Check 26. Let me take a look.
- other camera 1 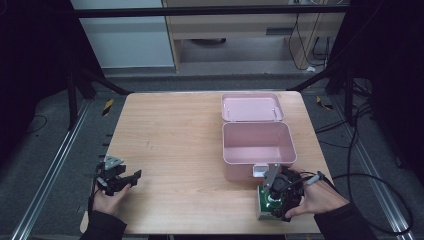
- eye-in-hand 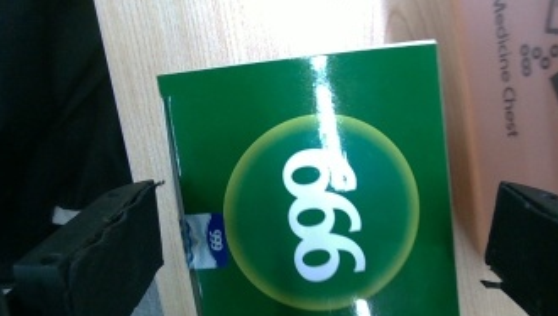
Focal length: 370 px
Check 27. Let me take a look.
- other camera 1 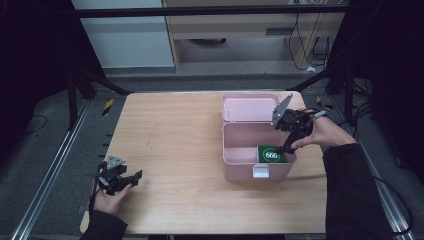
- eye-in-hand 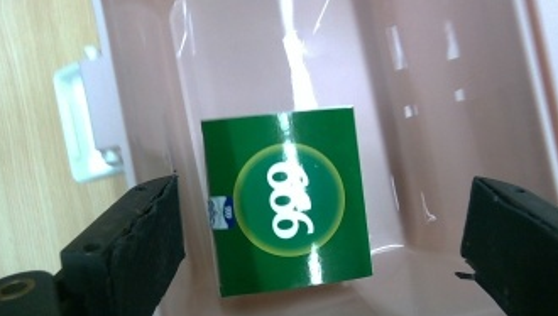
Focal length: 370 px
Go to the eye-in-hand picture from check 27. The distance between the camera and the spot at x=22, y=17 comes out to 259 mm.
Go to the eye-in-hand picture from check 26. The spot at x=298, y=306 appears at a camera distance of 100 mm.
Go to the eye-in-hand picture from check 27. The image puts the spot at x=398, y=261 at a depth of 242 mm.
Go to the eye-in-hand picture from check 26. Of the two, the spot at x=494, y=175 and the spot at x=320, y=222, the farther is the spot at x=494, y=175.
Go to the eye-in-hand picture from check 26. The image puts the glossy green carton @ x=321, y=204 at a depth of 99 mm.
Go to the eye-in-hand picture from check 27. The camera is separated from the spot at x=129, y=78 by 135 mm.
